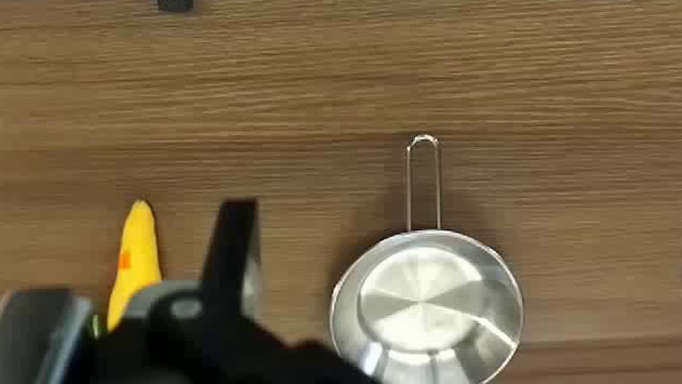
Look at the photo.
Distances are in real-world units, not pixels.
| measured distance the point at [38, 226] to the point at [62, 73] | 4.6 in. |
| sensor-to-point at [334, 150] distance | 21.5 in. |
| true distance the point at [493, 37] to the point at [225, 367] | 17.4 in. |
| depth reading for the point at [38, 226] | 22.4 in. |
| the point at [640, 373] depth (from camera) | 24.1 in. |
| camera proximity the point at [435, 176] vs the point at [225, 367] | The point at [225, 367]. |
